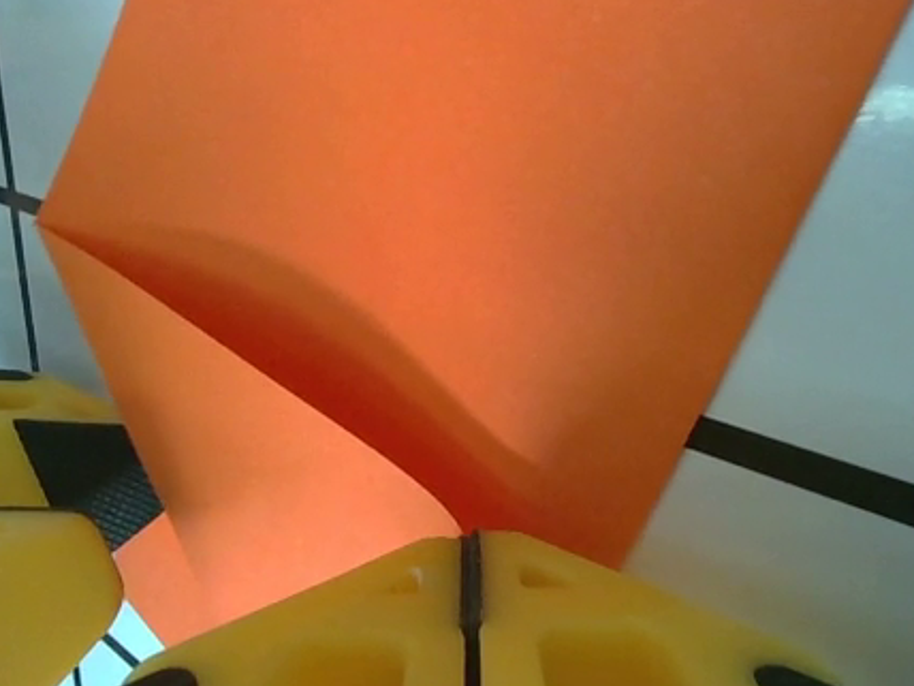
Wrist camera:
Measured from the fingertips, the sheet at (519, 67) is 56 millimetres away.
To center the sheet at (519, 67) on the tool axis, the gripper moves 5 millimetres to the right and 52 millimetres up.
